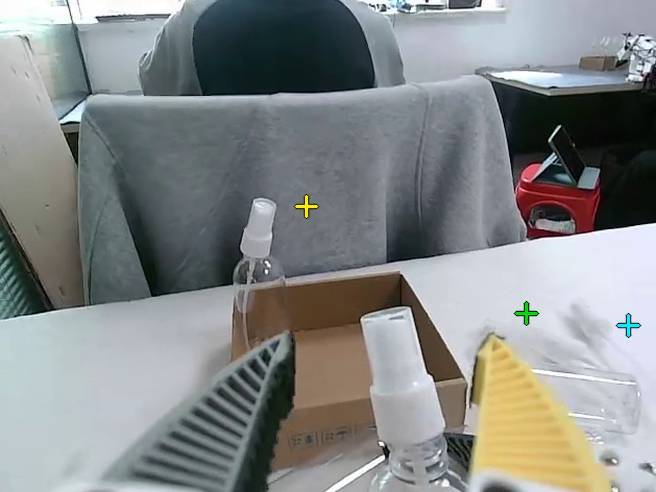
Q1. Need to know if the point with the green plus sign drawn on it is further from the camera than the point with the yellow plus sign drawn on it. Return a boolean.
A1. false

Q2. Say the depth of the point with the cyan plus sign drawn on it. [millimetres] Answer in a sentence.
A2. Measured from the camera, the point with the cyan plus sign drawn on it is 409 millimeters away.

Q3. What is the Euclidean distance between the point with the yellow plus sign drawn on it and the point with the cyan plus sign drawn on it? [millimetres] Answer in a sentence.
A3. Between the point with the yellow plus sign drawn on it and the point with the cyan plus sign drawn on it, the distance is 329 millimeters.

